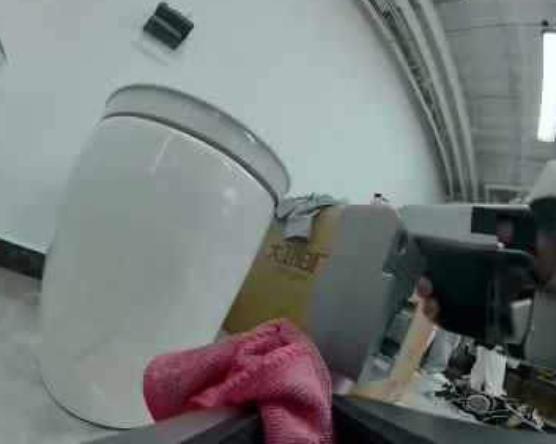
Say which is nearer to the lens: the surface at (451, 140) or the surface at (378, 156). Tell me briefly.
Answer: Looks like the surface at (378, 156).
I need to know if the pink cloth seen at (273, 389) is closer than 0.04 m to the camera. Reply YES or NO.
Answer: NO
What's the range from the camera to the surface at (133, 90)? Tell me briefly.
Answer: Somewhere near 0.262 m.
